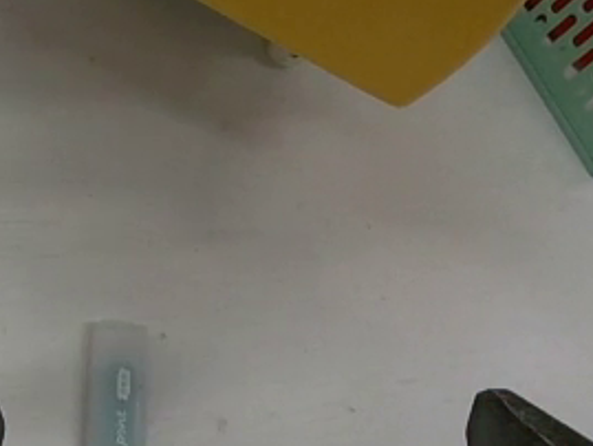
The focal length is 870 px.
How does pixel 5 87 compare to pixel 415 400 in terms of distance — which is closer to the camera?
pixel 5 87

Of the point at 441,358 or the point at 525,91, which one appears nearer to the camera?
the point at 441,358

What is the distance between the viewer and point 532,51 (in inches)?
22.00

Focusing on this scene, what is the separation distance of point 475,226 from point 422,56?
17.6 cm

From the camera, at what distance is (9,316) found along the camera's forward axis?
338 mm

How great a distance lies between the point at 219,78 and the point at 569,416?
0.25 meters

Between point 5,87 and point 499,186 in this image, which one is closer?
point 5,87

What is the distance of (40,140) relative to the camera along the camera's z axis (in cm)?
37.9

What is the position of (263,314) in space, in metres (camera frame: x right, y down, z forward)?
(-0.015, 0.042, 0.394)

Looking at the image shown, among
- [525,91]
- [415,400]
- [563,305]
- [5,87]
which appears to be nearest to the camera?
[5,87]

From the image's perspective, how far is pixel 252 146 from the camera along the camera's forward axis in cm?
43.4

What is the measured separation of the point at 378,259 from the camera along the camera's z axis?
1.446 feet

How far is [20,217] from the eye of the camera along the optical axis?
1.178 ft

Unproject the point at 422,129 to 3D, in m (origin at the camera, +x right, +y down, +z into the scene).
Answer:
(0.070, -0.052, 0.497)

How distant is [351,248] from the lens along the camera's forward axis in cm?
43.6

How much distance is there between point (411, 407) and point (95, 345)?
0.16 m

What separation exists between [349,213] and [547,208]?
14.3 cm

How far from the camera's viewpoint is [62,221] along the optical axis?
36.8 cm

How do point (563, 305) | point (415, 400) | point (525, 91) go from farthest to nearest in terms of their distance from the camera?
point (525, 91), point (563, 305), point (415, 400)

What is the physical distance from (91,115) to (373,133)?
0.16 meters

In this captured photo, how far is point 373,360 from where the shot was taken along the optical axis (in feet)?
1.35

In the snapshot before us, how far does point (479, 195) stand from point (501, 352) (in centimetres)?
9.3

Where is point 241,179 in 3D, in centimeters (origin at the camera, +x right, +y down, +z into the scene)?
(-2.7, -2.0, 42.2)
